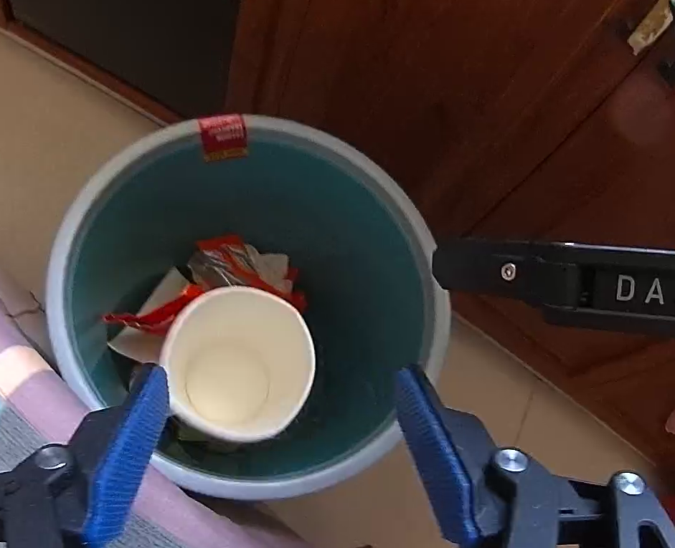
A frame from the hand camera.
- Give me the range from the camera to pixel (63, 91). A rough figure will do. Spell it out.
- seventy-two centimetres
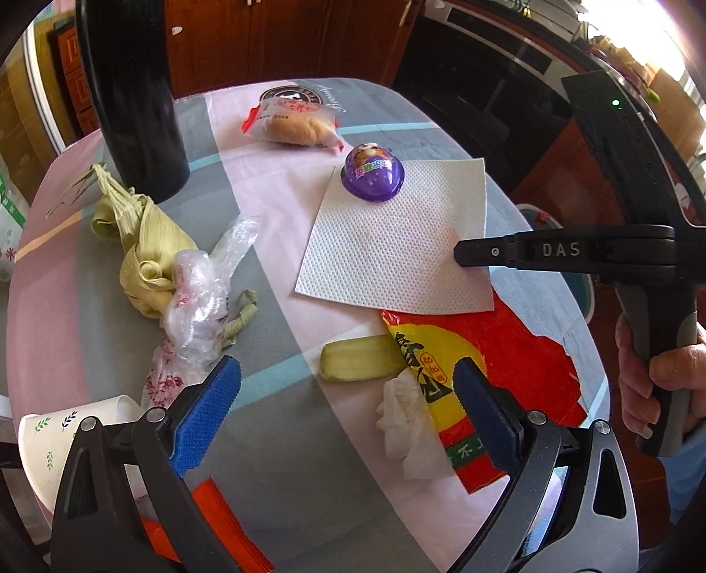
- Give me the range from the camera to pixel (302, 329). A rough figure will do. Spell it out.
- seventeen centimetres
